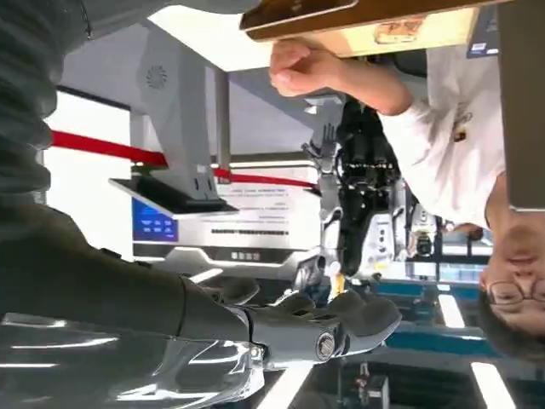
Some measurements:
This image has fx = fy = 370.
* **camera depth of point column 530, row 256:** 0.67 meters
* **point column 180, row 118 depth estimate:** 1.40 meters
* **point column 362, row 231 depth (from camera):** 2.03 meters
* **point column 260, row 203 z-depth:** 7.68 meters
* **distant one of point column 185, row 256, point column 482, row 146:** point column 185, row 256
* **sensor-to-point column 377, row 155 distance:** 2.13 meters
